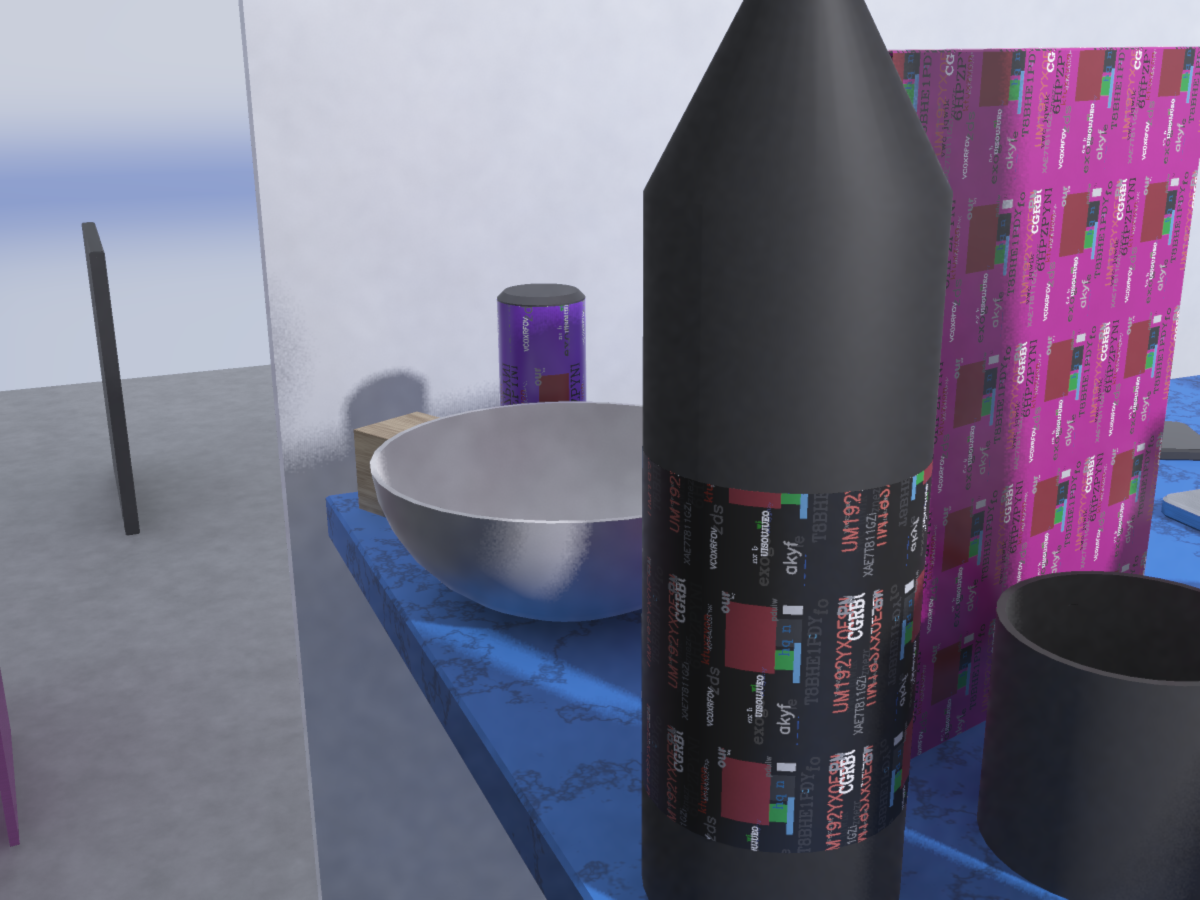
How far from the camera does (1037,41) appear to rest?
1049 millimetres

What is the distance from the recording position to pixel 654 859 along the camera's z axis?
0.414m

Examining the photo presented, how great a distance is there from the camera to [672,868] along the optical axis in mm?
404

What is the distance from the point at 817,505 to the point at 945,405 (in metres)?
0.136

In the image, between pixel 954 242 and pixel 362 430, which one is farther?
pixel 362 430

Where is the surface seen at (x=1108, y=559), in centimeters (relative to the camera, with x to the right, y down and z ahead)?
(22.7, 4.9, 56.6)

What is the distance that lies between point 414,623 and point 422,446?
112 millimetres

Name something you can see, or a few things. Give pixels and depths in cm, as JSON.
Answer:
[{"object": "mug", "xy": [1095, 736], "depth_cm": 40.2}]

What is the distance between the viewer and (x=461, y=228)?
90.2 cm

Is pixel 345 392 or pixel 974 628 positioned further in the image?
pixel 345 392

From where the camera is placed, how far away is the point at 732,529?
356 mm

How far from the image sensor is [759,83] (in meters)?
0.334

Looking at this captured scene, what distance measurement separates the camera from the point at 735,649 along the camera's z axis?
366 millimetres

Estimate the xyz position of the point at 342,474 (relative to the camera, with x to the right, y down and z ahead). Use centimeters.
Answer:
(-18.7, 1.8, 91.8)

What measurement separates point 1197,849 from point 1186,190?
274 millimetres

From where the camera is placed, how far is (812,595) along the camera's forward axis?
35.7 centimetres

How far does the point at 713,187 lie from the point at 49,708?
7.632 ft

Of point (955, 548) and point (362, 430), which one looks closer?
point (955, 548)
